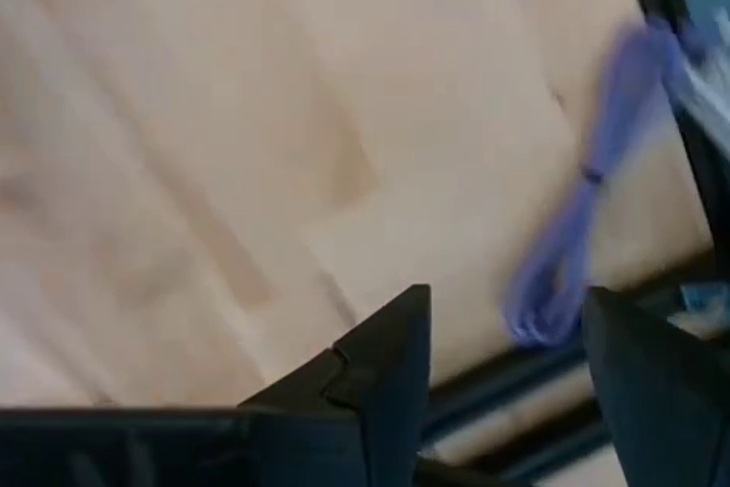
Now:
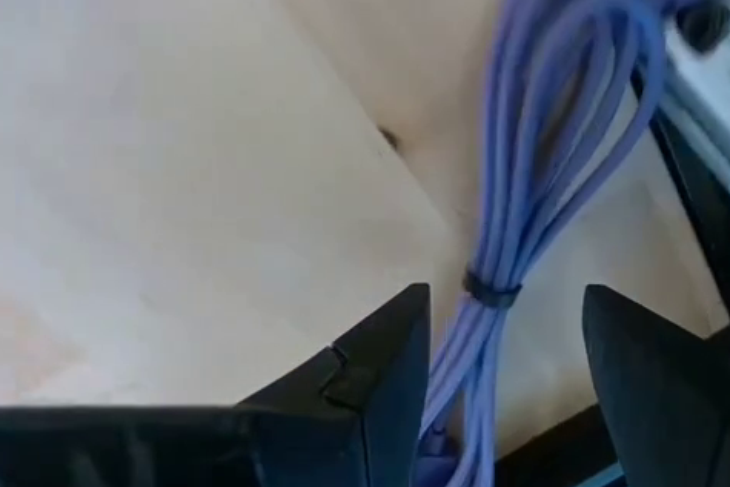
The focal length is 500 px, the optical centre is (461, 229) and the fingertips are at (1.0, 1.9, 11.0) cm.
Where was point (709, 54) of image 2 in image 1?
[708, 79]
